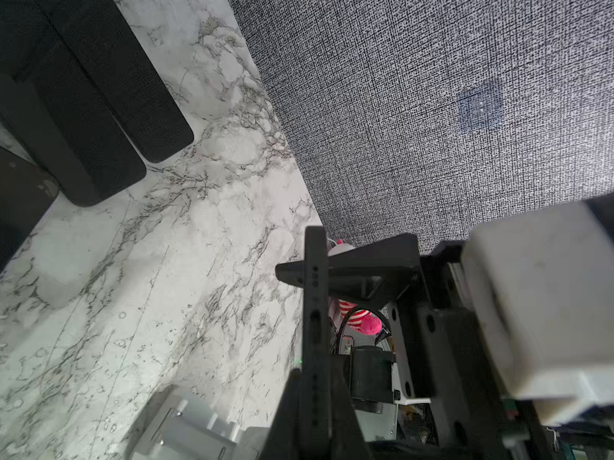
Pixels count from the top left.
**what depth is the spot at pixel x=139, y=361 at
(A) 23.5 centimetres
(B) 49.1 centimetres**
A

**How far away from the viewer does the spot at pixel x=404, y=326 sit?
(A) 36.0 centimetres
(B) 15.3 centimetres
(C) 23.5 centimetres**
B

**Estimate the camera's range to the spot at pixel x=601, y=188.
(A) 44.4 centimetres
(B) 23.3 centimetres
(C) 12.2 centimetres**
A

